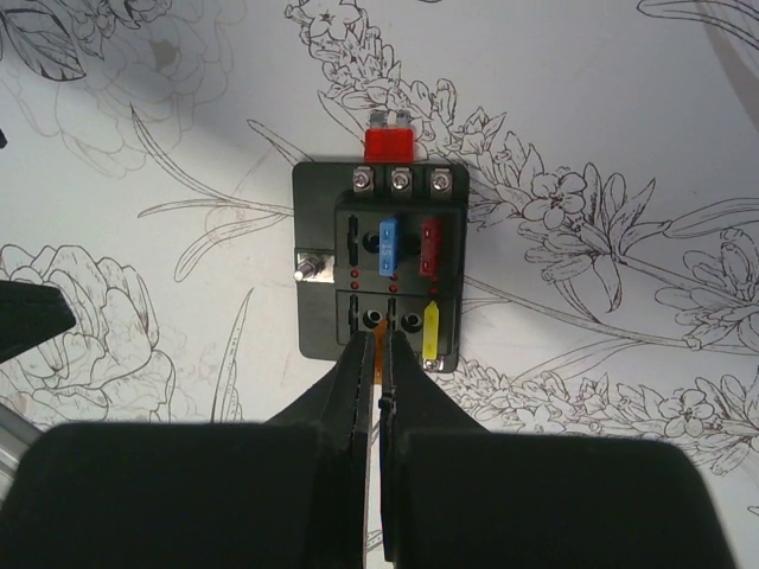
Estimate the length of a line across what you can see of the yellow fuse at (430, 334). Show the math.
Actual span ~ 2.0 cm
Opposite edges: (430, 304), (430, 359)
Apparent span = 359 - 304 = 55 px
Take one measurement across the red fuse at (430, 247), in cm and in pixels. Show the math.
Actual span ~ 1.9 cm
Opposite edges: (428, 276), (432, 220)
Apparent span = sqrt((432 - 428)**2 + (276 - 220)**2) = 56 px
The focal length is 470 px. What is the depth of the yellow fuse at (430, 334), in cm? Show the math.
Distance = focal length * actual span / apparent span = 470 * 2.0 / 55 = 17.1 cm
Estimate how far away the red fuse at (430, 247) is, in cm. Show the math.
Distance = focal length * actual span / apparent span = 470 * 1.9 / 56 = 15.9 cm
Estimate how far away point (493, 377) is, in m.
0.198
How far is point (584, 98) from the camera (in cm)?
16.2
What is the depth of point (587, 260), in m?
0.176
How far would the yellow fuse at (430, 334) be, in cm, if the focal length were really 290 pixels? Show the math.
Distance = focal length * actual span / apparent span = 290 * 2.0 / 55 = 10.5 cm
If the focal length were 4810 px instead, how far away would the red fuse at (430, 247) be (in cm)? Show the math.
Distance = focal length * actual span / apparent span = 4810 * 1.9 / 56 = 163.2 cm
